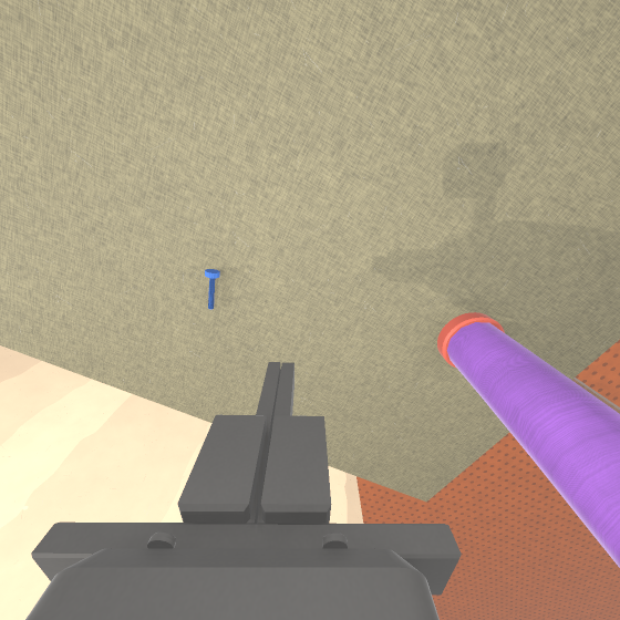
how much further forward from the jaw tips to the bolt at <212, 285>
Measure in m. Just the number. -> 0.237
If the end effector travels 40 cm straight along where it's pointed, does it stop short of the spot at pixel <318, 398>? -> no
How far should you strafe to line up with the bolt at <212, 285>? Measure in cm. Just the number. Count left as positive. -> +12.0
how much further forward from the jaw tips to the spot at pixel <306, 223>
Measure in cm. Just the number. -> 24.6
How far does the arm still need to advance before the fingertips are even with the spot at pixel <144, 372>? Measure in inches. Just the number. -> 10.0
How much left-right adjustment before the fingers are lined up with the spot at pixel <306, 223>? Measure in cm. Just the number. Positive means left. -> -1.1
